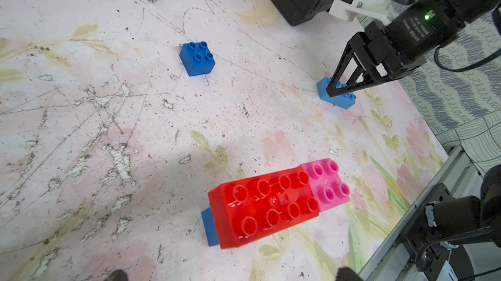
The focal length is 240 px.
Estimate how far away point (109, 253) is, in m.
0.193
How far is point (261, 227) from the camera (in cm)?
13.3
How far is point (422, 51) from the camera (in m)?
0.290
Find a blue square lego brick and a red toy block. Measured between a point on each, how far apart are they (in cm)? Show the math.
Blue square lego brick: pixel (195, 54), depth ≈ 28.5 cm
Red toy block: pixel (260, 205), depth ≈ 13.8 cm
Offset in the image plane ≈ 14.5 cm
Depth offset = 28.5 − 13.8 = 14.7 cm
Distance = √(offset in the image plane² + depth offset²) = √(14.5² + 14.7²) = 20.6 cm
